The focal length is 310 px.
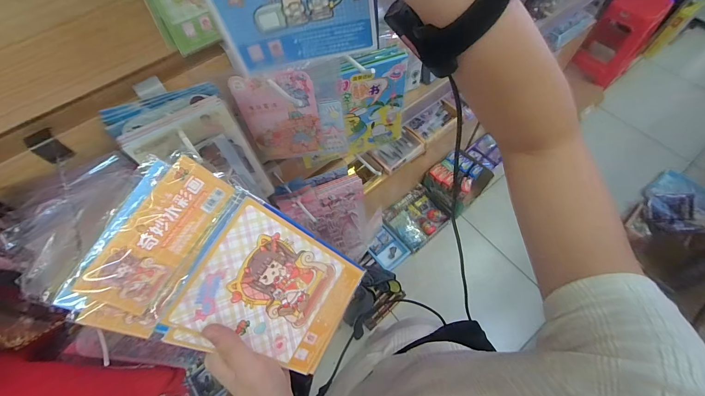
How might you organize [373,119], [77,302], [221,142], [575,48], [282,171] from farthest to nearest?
[575,48] → [282,171] → [373,119] → [221,142] → [77,302]

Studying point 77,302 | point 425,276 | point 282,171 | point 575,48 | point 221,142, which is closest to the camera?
point 77,302

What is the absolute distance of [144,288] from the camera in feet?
0.71

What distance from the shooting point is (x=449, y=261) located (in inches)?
59.00

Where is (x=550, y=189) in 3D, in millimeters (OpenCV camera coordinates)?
(168, -7, 261)

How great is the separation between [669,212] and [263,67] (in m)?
2.10

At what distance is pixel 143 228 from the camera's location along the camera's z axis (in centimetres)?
21.4

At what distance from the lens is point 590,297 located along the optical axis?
0.22 meters

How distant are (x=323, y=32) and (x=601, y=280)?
269 millimetres

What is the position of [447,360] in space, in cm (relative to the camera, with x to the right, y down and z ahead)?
(9.4, 16.1, 30.5)

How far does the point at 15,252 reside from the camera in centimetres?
30.2

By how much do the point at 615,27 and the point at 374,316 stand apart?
2.41 m

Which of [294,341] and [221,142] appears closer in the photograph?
[294,341]

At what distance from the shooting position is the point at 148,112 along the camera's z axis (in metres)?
0.33

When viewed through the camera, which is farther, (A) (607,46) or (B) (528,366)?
(A) (607,46)

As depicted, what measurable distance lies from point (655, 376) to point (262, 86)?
0.41m

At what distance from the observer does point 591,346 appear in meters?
0.21

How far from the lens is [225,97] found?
1.171 ft

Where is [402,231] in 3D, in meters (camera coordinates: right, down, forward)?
(0.253, 0.173, 1.571)

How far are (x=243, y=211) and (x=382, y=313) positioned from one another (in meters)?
1.17

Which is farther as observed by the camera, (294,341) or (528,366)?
(294,341)

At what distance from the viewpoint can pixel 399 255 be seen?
156.6 centimetres

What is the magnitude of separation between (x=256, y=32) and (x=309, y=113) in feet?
0.60
